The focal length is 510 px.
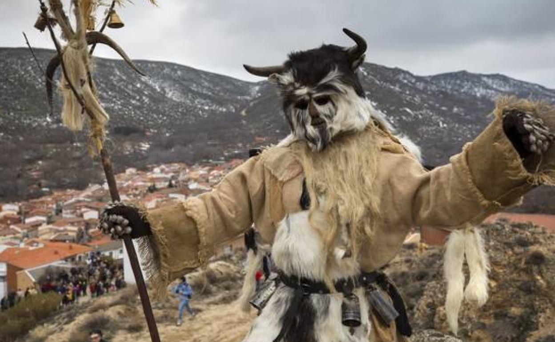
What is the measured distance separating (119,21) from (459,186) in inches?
80.0

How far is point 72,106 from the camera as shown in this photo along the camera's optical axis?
2.80 meters

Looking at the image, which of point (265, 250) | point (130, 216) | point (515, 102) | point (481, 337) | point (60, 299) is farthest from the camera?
point (60, 299)

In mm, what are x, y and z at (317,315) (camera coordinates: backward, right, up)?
(-2543, 197, -715)

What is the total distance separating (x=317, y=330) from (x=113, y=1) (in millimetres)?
2074

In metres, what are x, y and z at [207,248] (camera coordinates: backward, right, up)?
(-2.90, -0.39, -0.43)

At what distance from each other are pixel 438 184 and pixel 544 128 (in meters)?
0.54

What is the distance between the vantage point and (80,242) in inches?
1554

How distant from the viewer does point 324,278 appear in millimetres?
2551

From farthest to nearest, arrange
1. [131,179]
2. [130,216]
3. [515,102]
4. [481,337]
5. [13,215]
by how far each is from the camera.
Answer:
[131,179] → [13,215] → [481,337] → [130,216] → [515,102]

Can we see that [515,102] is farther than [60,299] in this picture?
No

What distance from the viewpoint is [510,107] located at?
6.55 feet

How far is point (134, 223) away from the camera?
2.70m

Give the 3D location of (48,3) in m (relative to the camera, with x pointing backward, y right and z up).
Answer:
(-2.66, -1.19, 0.87)

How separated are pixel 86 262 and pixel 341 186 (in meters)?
31.8

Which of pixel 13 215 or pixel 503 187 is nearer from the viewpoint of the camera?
pixel 503 187

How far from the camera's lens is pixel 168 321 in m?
12.8

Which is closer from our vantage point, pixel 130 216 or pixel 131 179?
pixel 130 216

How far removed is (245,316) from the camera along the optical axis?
1181cm

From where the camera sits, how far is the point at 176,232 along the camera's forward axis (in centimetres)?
283

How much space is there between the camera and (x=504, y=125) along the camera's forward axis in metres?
1.99

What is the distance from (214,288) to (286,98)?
14281mm

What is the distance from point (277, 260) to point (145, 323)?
11677 millimetres
